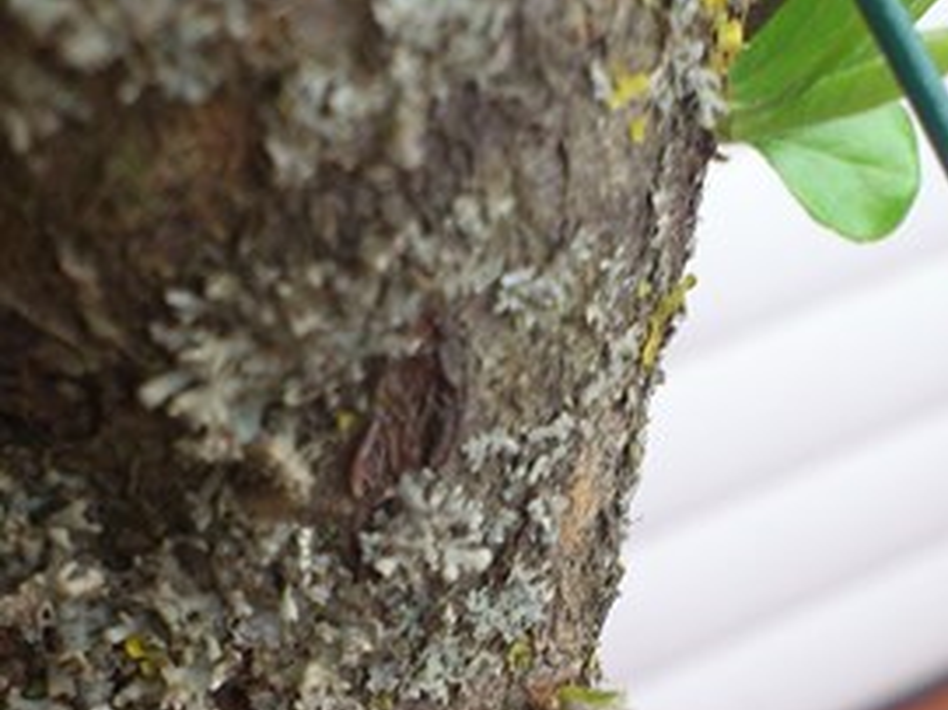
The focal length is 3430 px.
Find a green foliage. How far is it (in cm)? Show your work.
Location: (851, 169)
Edge pixels: (764, 155), (918, 173)
Apparent size = √((918 - 764)² + (173 - 155)²) = 155 px
Physical size ≈ 1.5 cm
Depth = focal length · physical size / apparent size = 3430 · 1.5 / 155 = 33.2 cm
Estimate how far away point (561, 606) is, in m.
0.320
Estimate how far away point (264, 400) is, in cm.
28.5
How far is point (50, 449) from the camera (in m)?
0.286
